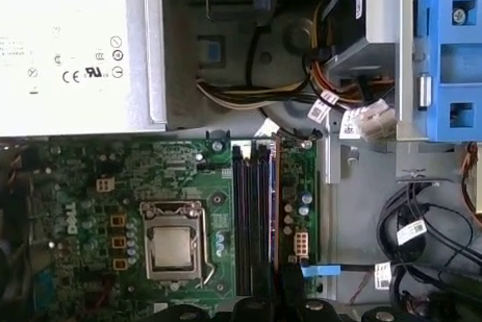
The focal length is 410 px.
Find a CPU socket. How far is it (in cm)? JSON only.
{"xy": [175, 229], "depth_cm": 33.5}
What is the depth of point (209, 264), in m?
0.341
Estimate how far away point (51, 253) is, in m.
0.343
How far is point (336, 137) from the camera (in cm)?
33.5
